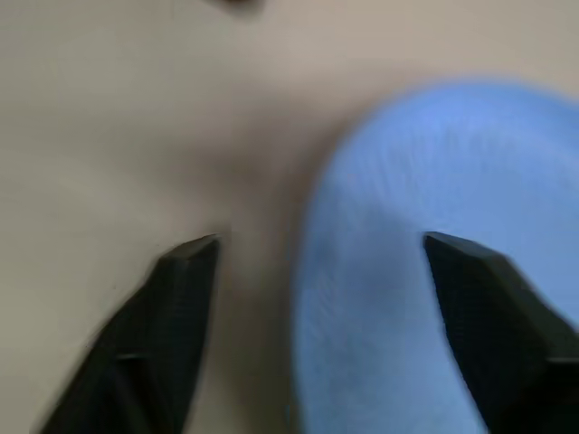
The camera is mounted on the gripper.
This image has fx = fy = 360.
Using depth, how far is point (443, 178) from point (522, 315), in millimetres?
89 mm
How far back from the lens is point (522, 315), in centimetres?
6.4 cm
